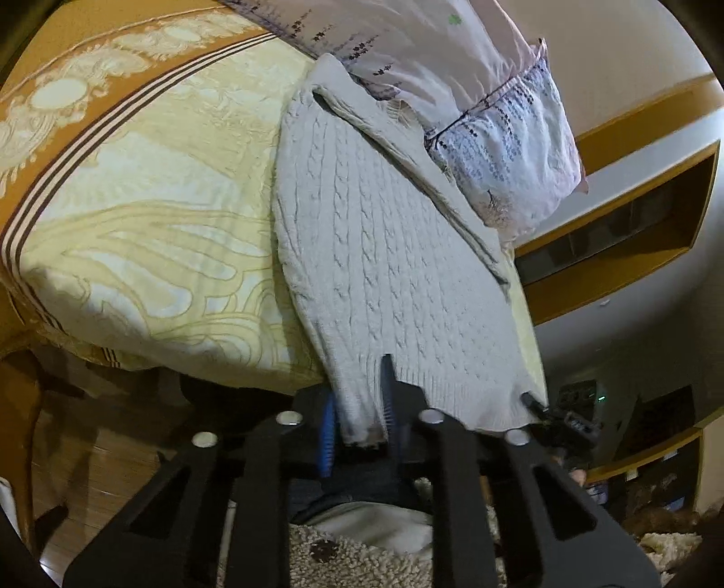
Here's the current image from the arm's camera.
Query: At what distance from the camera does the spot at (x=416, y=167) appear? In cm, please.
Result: 30.8 centimetres or so.
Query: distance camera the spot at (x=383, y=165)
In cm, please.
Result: Depth: 25.9 centimetres.
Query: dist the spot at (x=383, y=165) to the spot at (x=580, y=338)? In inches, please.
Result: The distance is about 113.9 inches.
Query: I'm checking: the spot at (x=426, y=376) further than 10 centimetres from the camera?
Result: Yes.
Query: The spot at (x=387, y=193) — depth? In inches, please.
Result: Maybe 9.3 inches.
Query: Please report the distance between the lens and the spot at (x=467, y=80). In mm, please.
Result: The depth is 362 millimetres.
